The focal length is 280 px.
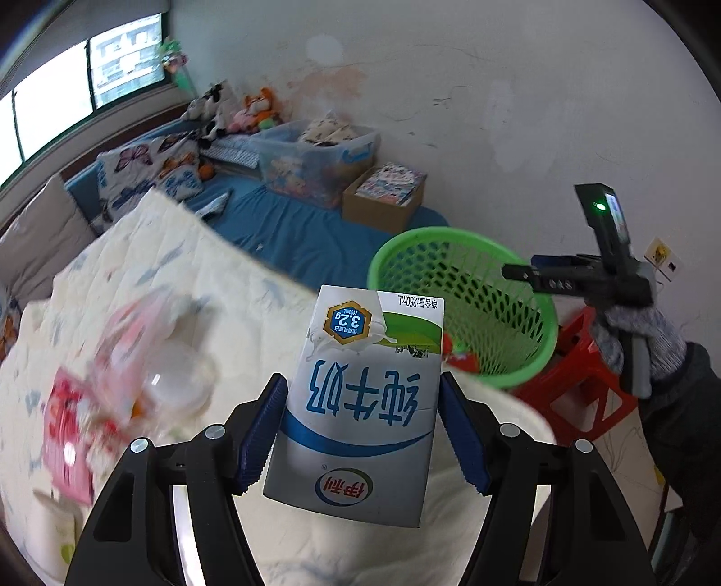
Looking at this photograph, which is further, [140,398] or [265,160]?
[265,160]

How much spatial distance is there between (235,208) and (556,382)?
49.40 inches

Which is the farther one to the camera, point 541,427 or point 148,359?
point 541,427

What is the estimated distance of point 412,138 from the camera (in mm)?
845

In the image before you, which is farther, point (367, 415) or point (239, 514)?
point (239, 514)

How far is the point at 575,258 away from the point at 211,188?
54.58 inches

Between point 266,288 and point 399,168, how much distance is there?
0.862 meters

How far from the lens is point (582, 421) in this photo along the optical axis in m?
0.758

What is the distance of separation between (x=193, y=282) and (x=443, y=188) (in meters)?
0.897

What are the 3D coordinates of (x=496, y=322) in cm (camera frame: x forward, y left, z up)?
(44.8, -24.2, -2.7)

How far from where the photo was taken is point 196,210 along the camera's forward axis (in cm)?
97.6

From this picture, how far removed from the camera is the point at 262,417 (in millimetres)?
86

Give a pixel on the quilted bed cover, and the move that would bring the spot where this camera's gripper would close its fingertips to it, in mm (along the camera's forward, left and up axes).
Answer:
[216,289], offset (147, 158, 54)

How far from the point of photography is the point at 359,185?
0.902m

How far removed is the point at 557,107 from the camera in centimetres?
48.0

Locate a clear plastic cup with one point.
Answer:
(179, 383)

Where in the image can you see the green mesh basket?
(454,289)

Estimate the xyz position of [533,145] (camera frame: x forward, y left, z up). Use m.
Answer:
(0.611, -0.528, 0.489)

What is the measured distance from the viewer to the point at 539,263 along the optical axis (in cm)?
30.0

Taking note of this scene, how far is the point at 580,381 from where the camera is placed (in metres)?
0.560
